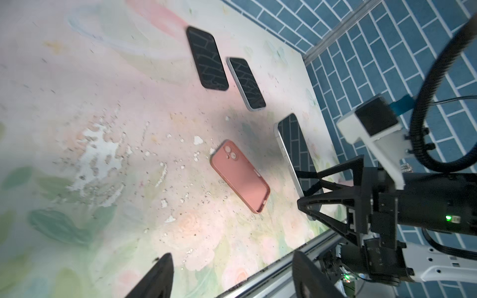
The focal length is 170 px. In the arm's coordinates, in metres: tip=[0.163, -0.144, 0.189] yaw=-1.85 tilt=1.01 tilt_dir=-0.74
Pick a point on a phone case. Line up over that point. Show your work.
Phone case: at (240, 175)
Where the gripper would land: (154, 247)
Offset right in the image ≈ 0.149 m
Offset up in the image ≈ 0.122 m
Image right, in the arm's axes = (cos(yaw), sin(yaw)) = (cos(-1.85), sin(-1.85)) = (-0.276, -0.961)
Image up, in the arm's axes = (-sin(yaw), cos(yaw)) = (0.961, -0.276)
Move = offset right × image right + offset up × image up = 0.149 × (-0.276, -0.961) + 0.122 × (0.961, -0.276) = (0.076, -0.177) m
New position = tip + move = (0.163, -0.144) + (0.076, -0.177) = (0.239, -0.321) m
Length of the move = √(0.076² + (-0.177)²) = 0.193 m
Lined up already (within 0.02 m)? 0.193 ≥ 0.02, so no
